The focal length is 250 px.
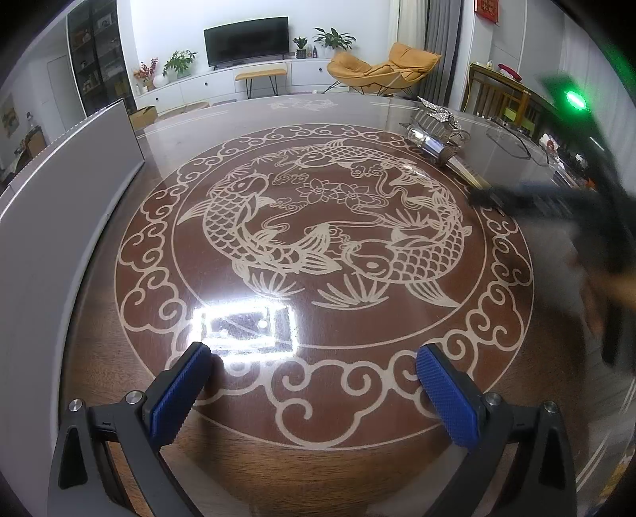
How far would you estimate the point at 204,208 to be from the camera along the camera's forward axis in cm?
18.6

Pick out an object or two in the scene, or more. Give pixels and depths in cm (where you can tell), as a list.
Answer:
- grey upright panel (68, 183)
- clear bottle (427, 142)
- glittery silver ornament (439, 115): 21.4 cm
- folded beige fan (469, 171): 20.8 cm

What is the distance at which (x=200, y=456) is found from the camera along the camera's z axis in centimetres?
8.6

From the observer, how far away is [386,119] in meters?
0.32

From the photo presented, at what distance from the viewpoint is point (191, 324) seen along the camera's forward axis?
0.13 meters

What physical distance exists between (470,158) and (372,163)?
0.17 metres

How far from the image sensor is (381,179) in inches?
8.19

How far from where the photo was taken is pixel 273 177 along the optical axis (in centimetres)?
20.8

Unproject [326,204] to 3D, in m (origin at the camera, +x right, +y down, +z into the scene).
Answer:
(0.011, -0.054, 0.185)

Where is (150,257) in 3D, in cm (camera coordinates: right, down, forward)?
(-12.3, -1.2, 15.6)

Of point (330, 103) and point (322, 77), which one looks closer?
point (330, 103)

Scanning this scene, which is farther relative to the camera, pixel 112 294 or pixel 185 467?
pixel 112 294

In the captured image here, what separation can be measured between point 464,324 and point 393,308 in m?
0.05

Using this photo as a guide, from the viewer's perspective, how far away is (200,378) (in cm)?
9.6

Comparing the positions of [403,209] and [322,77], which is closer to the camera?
[403,209]

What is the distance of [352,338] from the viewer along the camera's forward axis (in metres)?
0.12
